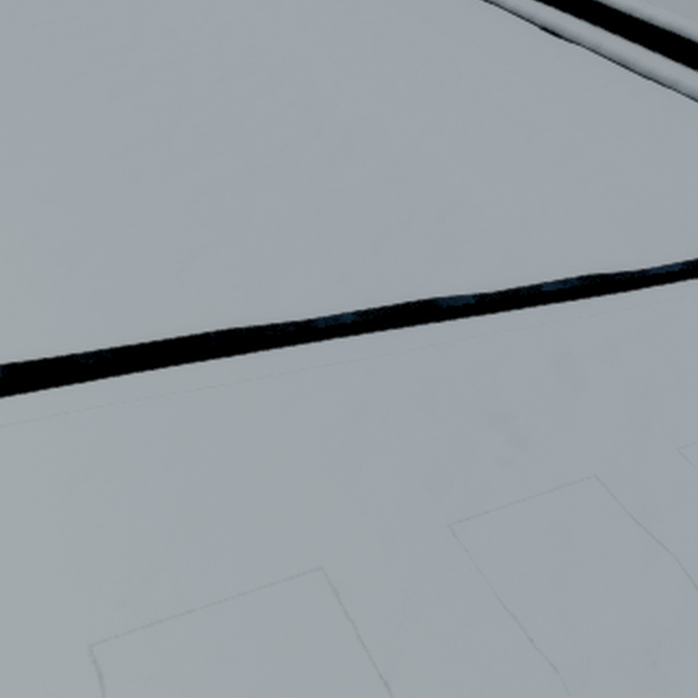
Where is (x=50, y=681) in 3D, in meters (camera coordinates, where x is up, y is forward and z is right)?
(-0.48, 1.00, -0.43)

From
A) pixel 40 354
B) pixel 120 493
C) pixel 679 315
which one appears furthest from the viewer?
pixel 679 315

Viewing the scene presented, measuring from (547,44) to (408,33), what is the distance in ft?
3.83

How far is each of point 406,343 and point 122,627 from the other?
1015mm

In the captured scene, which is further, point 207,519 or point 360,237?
point 360,237

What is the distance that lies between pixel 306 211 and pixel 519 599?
1305 mm

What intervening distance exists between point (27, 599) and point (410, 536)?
693 millimetres

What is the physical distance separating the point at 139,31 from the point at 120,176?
153 centimetres

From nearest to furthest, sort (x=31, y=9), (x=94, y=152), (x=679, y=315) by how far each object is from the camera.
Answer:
(x=94, y=152) → (x=679, y=315) → (x=31, y=9)

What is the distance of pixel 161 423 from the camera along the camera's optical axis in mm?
1399

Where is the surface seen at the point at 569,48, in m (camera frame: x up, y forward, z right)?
(2.11, 4.96, 1.50)

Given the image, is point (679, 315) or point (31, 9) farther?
point (31, 9)

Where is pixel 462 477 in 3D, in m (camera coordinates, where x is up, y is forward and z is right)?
(-0.26, 1.55, 0.22)

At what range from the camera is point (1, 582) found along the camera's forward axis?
1.07 metres

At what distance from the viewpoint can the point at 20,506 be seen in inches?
46.4

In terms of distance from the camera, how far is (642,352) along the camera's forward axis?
213 cm

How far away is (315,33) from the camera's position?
3.79 meters

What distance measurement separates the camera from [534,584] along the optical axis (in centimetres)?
141

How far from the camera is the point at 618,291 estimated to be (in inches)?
102

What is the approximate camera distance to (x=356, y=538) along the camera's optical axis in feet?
4.42

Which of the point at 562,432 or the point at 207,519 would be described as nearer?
the point at 207,519

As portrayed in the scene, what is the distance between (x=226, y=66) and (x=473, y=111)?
1.22m

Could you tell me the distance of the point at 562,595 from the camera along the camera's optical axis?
1.41m
